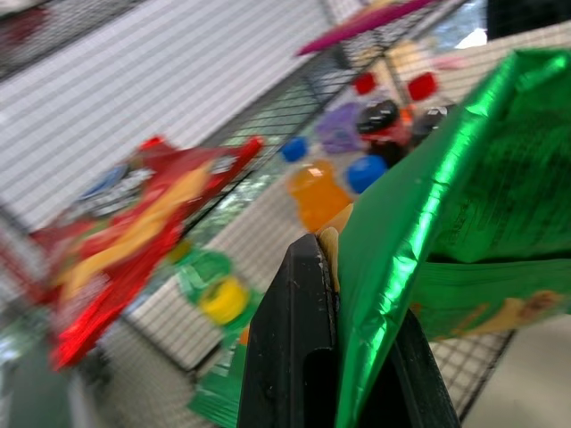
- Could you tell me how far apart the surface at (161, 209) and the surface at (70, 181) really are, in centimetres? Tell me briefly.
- The distance from the surface at (161, 209) to the surface at (70, 181) is 48.0 centimetres.
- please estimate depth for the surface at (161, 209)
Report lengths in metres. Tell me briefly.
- Along the camera's viewing axis, the surface at (161, 209) is 0.207 metres out.
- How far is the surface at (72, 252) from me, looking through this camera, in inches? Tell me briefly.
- In this image, the depth of the surface at (72, 252) is roughly 8.4 inches.
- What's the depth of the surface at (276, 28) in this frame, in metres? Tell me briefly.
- The surface at (276, 28) lies at roughly 0.797 metres from the camera.
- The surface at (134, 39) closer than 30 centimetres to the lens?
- No
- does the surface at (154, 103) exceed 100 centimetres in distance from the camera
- No
